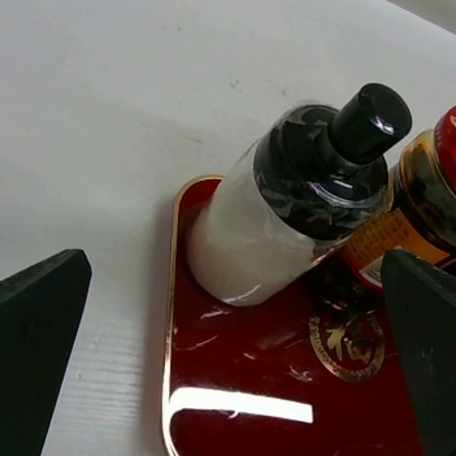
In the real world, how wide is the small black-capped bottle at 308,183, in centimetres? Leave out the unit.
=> 5.6
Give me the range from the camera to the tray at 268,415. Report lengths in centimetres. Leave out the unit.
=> 26.4
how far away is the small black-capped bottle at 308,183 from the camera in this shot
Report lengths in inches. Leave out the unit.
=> 7.9
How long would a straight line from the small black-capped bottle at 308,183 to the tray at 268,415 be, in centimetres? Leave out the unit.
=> 13.5
